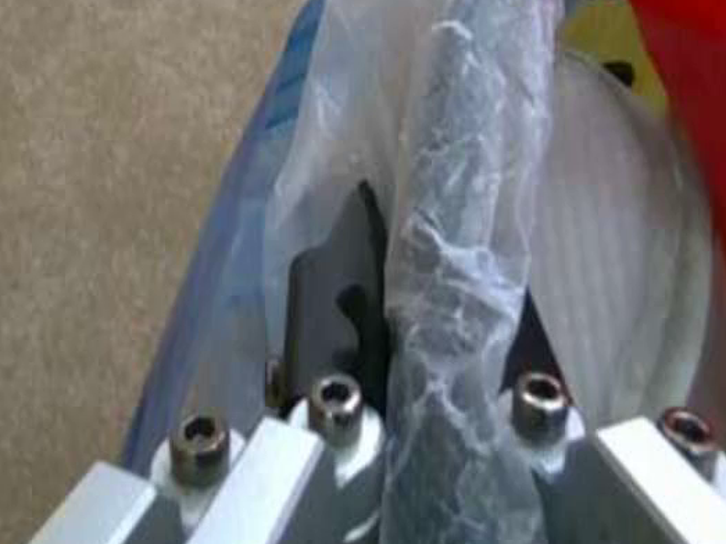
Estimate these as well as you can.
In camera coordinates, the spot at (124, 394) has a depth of 46 centimetres.
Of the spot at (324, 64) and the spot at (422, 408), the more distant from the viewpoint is the spot at (324, 64).
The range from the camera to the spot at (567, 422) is 9 centimetres.
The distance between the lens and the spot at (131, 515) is 8 centimetres.
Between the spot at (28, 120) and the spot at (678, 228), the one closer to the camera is the spot at (678, 228).
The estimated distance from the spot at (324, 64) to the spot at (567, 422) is 6 centimetres.
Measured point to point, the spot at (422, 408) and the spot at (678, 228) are 7 centimetres apart.
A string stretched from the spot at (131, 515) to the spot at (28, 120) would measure 54 centimetres.
